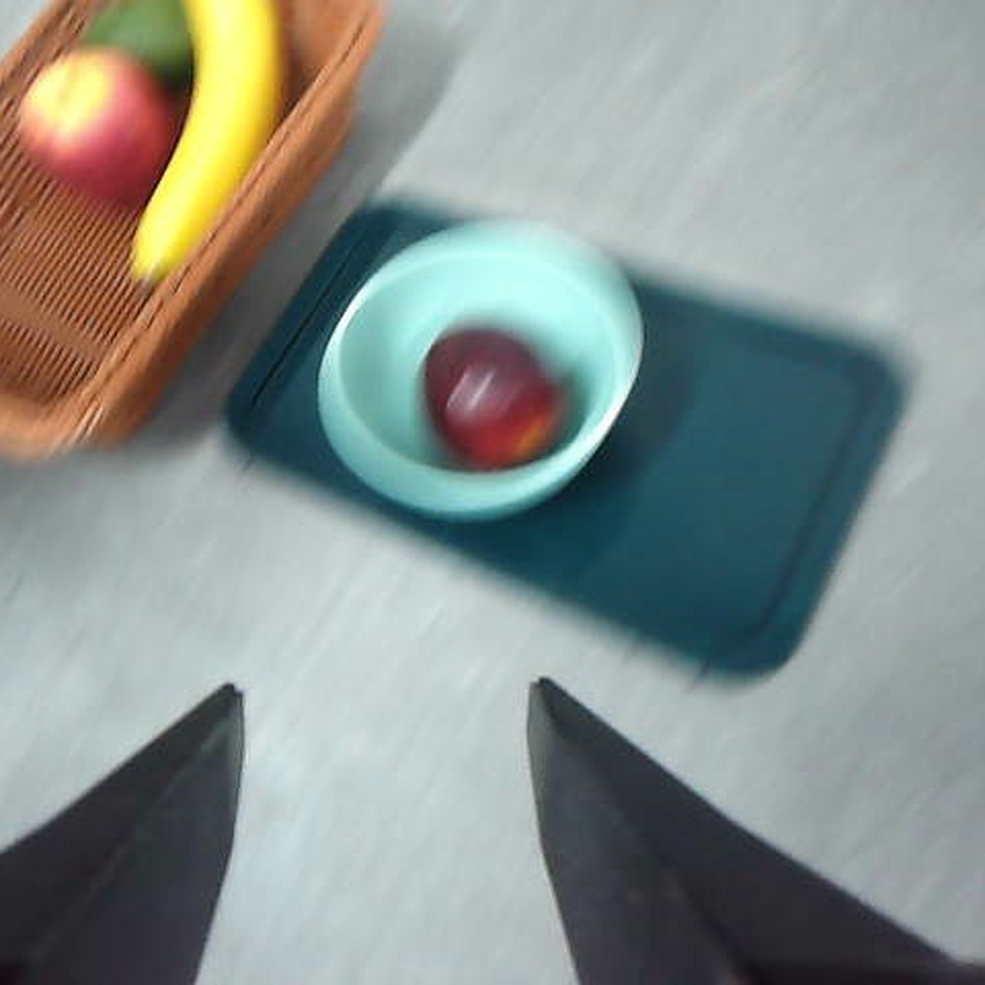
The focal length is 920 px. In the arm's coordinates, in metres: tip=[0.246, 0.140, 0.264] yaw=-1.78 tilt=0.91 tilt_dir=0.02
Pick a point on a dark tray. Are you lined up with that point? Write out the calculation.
Dark tray: pixel (700, 528)
Where the gripper would land if it went straight down: (562, 895)
Gap right in the picture ≈ 0.067 m
Gap up in the picture ≈ 0.132 m
Picture right, in the arm's axes = (cos(yaw), sin(yaw)) = (cos(-1.78), sin(-1.78)) = (-0.208, -0.978)
Picture up, in the arm's axes = (-sin(yaw), cos(yaw)) = (0.978, -0.208)
Move = gap right · picture right + gap up · picture up = 0.067 · (-0.208, -0.978) + 0.132 · (0.978, -0.208) = (0.115, -0.093) m
New position = tip + move = (0.246, 0.140) + (0.115, -0.093) = (0.361, 0.047) m
Distance to move = √(0.115² + (-0.093)²) = 0.148 m
Lined up (within 0.02 m)? 0.148 ≥ 0.02, so no
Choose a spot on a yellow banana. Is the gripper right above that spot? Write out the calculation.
Yellow banana: pixel (230, 124)
Where the gripper would land if it went straight down: (562, 895)
Gap right in the picture ≈ -0.123 m
Gap up in the picture ≈ 0.338 m
Picture right, in the arm's axes = (cos(yaw), sin(yaw)) = (cos(-1.78), sin(-1.78)) = (-0.208, -0.978)
Picture up, in the arm's axes = (-sin(yaw), cos(yaw)) = (0.978, -0.208)
Move = gap right · picture right + gap up · picture up = -0.123 · (-0.208, -0.978) + 0.338 · (0.978, -0.208) = (0.356, 0.050) m
New position = tip + move = (0.246, 0.140) + (0.356, 0.050) = (0.602, 0.190) m
Distance to move = √(0.356² + 0.050²) = 0.359 m
Lined up (within 0.02 m)? 0.359 ≥ 0.02, so no
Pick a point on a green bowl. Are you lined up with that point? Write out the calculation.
Green bowl: pixel (522, 278)
Where the gripper would land if it went straight down: (562, 895)
Gap right in the picture ≈ 0.009 m, after correcting for the viewing angle (in raw pixels, the point is left of the landing spot)
Gap up in the picture ≈ 0.231 m
Picture right, in the arm's axes = (cos(yaw), sin(yaw)) = (cos(-1.78), sin(-1.78)) = (-0.208, -0.978)
Picture up, in the arm's axes = (-sin(yaw), cos(yaw)) = (0.978, -0.208)
Move = gap right · picture right + gap up · picture up = 0.009 · (-0.208, -0.978) + 0.231 · (0.978, -0.208) = (0.224, -0.057) m
New position = tip + move = (0.246, 0.140) + (0.224, -0.057) = (0.470, 0.083) m
Distance to move = √(0.224² + (-0.057)²) = 0.231 m
Lined up (within 0.02 m)? 0.231 ≥ 0.02, so no
